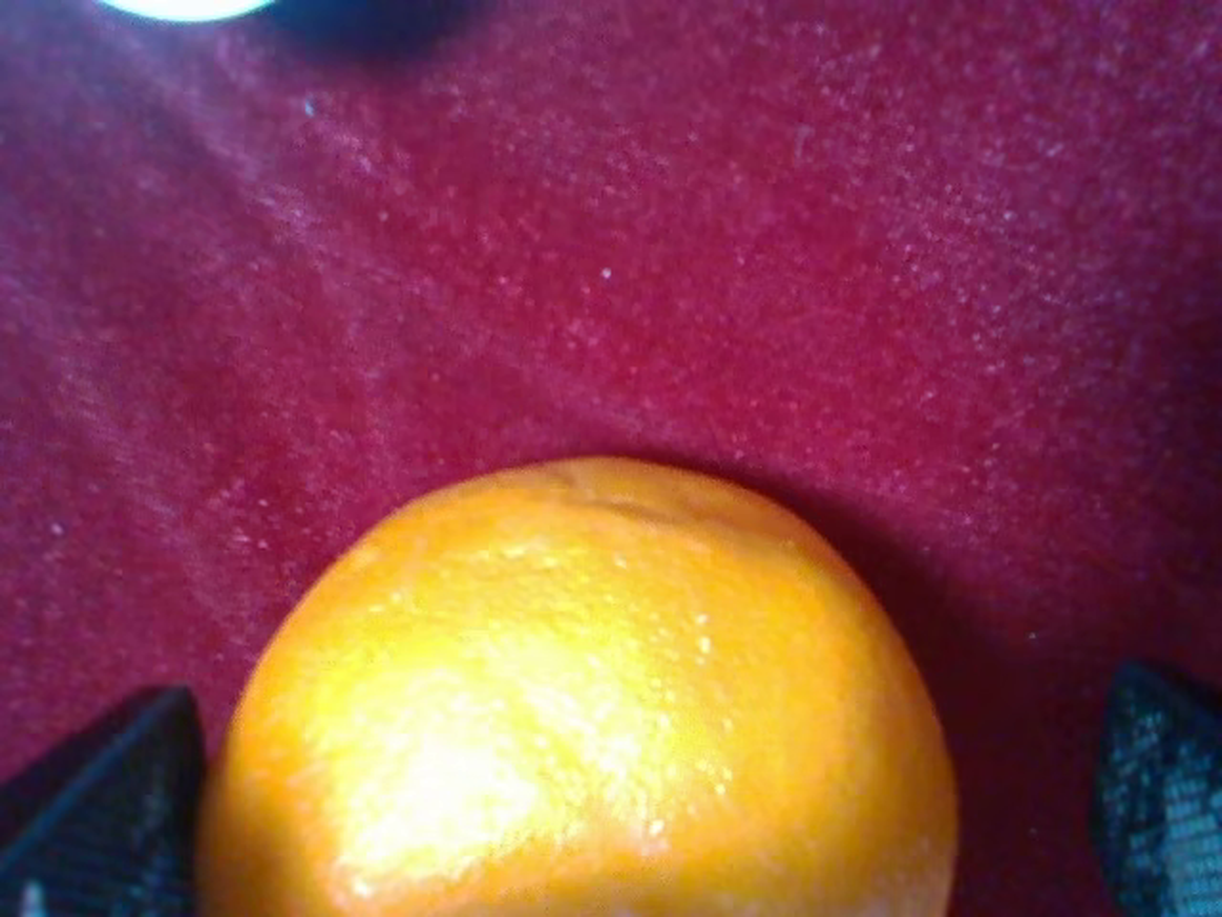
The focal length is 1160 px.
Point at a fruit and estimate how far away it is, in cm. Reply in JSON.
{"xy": [583, 707], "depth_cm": 9.5}
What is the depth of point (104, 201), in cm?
12.8
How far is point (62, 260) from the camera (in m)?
0.13
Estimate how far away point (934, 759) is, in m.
0.11
